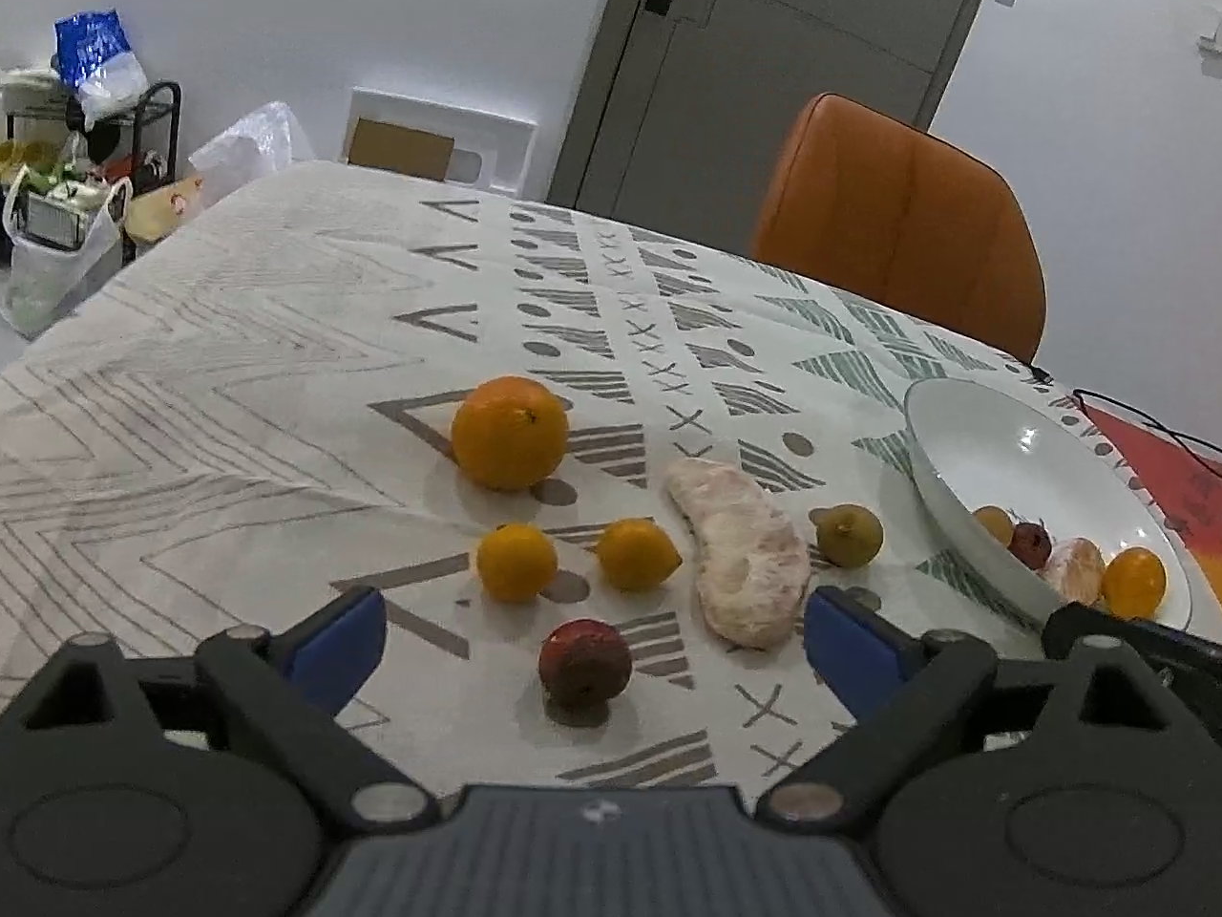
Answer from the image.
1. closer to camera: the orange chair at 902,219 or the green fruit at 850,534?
Out of the orange chair at 902,219 and the green fruit at 850,534, closest to the camera is the green fruit.
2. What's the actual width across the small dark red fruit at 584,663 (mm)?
The true width of the small dark red fruit at 584,663 is 27 millimetres.
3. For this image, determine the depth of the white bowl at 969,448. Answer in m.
The camera sees the white bowl at 969,448 at a depth of 0.390 metres.
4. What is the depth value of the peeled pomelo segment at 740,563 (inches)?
Looking through the camera, the peeled pomelo segment at 740,563 is about 9.9 inches away.
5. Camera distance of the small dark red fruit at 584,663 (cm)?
From where the picture was taken, the small dark red fruit at 584,663 is about 19.0 centimetres away.
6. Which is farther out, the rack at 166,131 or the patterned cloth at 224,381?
Checking the rack at 166,131 against the patterned cloth at 224,381, the farther from the camera turns out to be the rack.
